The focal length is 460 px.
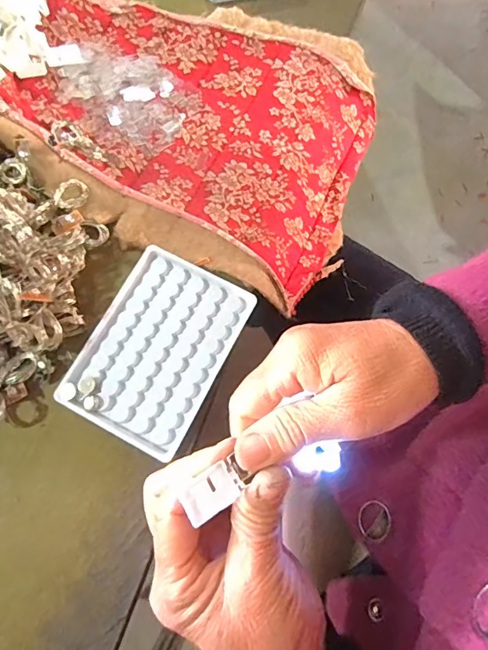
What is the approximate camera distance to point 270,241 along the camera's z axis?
0.352m

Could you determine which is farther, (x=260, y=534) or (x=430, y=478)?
(x=430, y=478)

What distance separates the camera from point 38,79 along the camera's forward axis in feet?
1.275

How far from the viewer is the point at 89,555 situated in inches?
12.32

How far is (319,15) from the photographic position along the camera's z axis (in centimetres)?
40.5

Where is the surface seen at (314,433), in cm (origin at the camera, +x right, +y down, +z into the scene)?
(3.5, 5.2, 23.1)

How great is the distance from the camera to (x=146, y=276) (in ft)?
1.156

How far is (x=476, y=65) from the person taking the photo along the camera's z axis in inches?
46.35

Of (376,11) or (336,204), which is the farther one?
(376,11)

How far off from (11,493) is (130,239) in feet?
0.623

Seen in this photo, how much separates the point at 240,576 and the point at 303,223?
0.250 meters

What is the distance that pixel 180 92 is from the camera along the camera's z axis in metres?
0.385

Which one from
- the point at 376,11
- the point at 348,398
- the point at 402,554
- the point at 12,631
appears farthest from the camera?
the point at 376,11

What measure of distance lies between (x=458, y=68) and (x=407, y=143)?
29.2 cm

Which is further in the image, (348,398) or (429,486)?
(429,486)

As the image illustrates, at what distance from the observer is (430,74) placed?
1.230 meters

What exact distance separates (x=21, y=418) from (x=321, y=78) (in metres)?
0.356

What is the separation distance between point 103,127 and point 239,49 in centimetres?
13.6

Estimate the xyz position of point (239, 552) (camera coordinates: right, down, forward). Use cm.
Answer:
(-0.2, 11.2, 24.0)

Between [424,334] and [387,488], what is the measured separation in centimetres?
19.9

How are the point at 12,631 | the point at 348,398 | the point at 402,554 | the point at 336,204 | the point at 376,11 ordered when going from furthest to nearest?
the point at 376,11, the point at 336,204, the point at 402,554, the point at 12,631, the point at 348,398

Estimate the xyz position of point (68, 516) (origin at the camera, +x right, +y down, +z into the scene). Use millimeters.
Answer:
(-113, 122, 318)

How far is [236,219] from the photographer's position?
35.4cm
